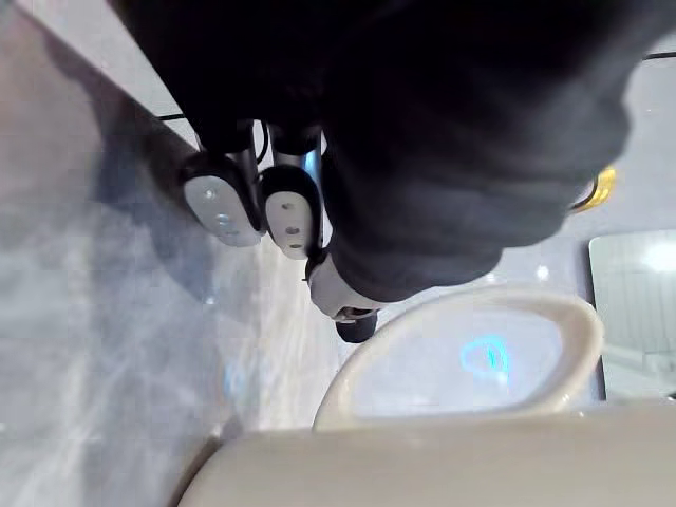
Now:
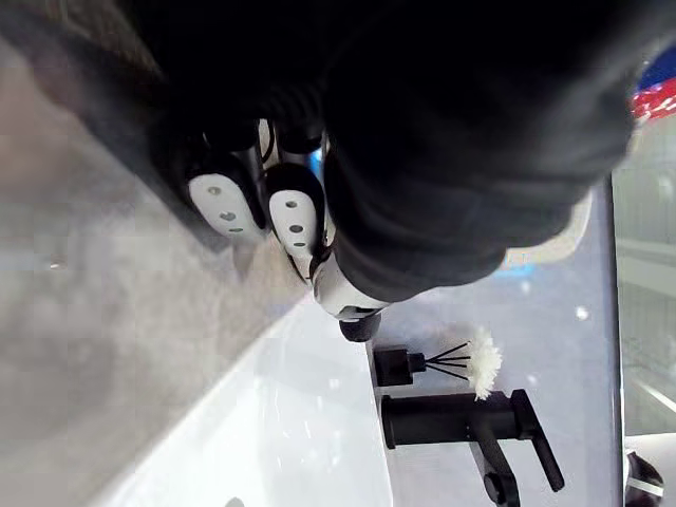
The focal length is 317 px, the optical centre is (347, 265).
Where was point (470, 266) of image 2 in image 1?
on the gripper
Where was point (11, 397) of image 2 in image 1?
out of view
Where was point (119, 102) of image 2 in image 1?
moved
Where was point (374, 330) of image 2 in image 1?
on the gripper
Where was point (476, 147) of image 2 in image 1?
on the gripper
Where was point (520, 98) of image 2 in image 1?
on the gripper
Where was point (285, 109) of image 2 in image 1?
on the gripper
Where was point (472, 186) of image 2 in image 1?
on the gripper
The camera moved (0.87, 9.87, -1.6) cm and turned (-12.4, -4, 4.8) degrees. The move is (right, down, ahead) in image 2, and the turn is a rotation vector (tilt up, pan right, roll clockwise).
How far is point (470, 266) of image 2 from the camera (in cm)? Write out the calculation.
Match in image 1: it moves with the camera, so can't triangulate
Depth ≈ 7.0 cm
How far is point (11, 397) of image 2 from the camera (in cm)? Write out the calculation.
Match in image 1: out of view, so can't triangulate
Depth ≈ 6.4 cm
